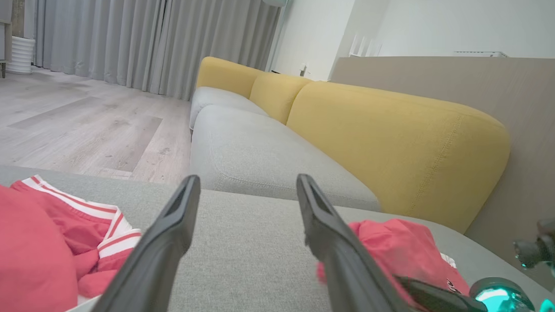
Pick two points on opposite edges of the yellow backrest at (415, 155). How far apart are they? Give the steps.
True size ≈ 109.3 cm
Edge pixels: (287, 122), (499, 178)
Apparent size = √((499 − 287)² + (178 − 122)²) = 219 px
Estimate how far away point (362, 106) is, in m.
1.031
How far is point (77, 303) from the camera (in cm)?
15.7
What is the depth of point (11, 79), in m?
2.131
